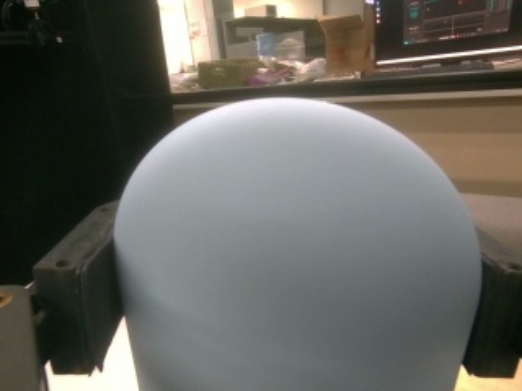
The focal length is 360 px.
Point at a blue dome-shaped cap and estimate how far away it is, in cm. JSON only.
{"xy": [297, 245], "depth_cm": 6.4}
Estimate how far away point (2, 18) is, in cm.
110.8
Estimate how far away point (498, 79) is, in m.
0.766
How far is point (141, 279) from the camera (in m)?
0.073
